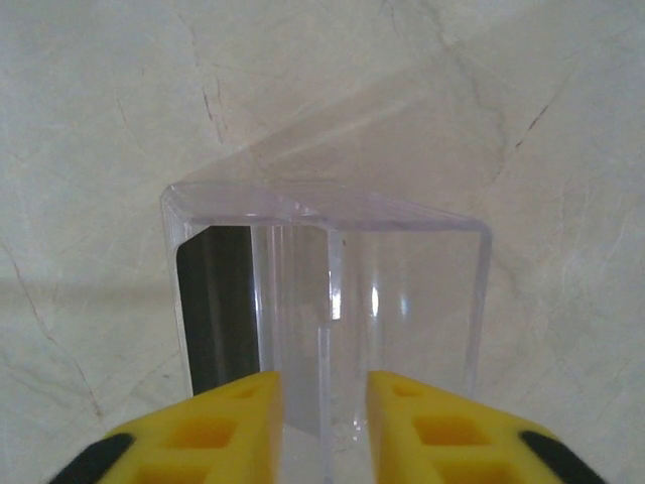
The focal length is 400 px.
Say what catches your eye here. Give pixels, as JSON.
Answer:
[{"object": "clear tray", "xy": [403, 292]}]

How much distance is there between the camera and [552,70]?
0.446 feet

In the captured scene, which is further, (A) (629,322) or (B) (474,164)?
(A) (629,322)

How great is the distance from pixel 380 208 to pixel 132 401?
0.12 m

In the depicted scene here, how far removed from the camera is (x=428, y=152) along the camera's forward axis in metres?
0.14

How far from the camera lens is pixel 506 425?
0.212 feet

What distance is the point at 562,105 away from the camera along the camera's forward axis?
0.458 ft

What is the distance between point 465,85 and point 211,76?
85mm

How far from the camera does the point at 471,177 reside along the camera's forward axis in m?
0.14

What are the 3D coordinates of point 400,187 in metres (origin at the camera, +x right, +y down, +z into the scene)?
(0.030, -0.020, 0.142)

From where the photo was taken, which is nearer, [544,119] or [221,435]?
[221,435]

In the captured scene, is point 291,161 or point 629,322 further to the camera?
point 629,322

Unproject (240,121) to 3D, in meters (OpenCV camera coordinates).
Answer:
(-0.026, -0.040, 0.131)

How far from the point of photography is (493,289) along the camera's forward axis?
0.517ft

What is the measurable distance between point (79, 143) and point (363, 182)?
0.312 ft

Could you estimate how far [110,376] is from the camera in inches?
5.98

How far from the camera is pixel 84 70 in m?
0.12

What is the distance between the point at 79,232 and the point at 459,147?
136 mm
